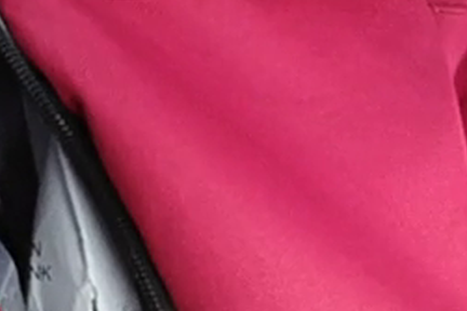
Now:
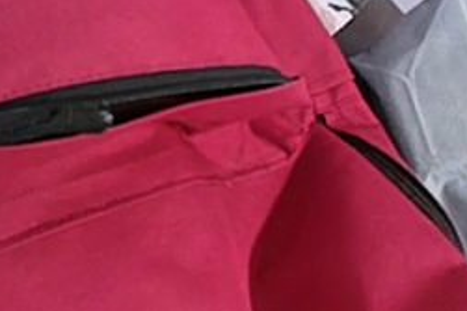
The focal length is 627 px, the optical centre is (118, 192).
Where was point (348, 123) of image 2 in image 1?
out of view
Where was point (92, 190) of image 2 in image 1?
out of view
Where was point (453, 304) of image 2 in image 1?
out of view
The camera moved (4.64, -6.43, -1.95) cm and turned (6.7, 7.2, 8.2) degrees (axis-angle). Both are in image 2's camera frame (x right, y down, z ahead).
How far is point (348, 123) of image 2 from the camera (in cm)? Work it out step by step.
Match in image 1: out of view, so can't triangulate
Depth ≈ 34.2 cm
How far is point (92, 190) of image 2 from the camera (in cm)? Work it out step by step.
Match in image 1: out of view, so can't triangulate
Depth ≈ 23.6 cm
